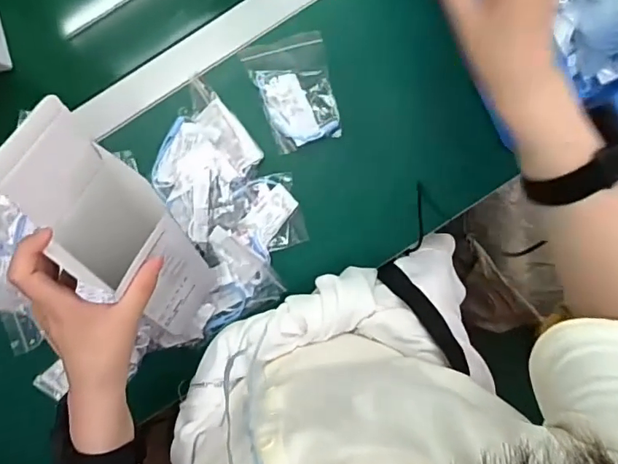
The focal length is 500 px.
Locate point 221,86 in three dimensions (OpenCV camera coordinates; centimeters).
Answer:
(-9.6, -16.1, 55.6)

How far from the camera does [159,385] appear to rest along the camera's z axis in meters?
0.56

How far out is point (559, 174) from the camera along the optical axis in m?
0.34

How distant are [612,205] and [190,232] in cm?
39.9

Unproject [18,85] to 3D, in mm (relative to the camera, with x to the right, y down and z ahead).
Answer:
(-459, -231, 791)

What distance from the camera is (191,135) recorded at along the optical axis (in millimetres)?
552

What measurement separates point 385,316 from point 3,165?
1.034 feet

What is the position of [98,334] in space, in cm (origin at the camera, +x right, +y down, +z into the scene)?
(-14.7, 7.1, 34.9)

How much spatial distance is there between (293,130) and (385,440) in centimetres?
38.5

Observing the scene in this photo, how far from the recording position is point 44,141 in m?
0.33

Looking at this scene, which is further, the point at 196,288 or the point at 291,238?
the point at 291,238

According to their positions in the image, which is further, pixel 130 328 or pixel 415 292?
pixel 415 292

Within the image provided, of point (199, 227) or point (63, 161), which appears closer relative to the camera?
point (63, 161)

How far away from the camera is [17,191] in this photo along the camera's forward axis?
32.4cm

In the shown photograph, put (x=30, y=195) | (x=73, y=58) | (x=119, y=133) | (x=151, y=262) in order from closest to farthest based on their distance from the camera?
(x=30, y=195), (x=151, y=262), (x=119, y=133), (x=73, y=58)

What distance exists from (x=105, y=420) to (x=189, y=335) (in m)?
0.22

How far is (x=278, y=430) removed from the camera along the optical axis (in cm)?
28.8

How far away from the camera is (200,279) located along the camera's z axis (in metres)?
0.48

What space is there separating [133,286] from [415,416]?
0.21 m

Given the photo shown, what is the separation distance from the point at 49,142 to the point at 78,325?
12.5 centimetres

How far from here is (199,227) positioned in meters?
0.56

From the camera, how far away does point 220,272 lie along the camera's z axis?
0.56m

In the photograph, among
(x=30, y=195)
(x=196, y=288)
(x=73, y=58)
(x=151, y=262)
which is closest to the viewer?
(x=30, y=195)
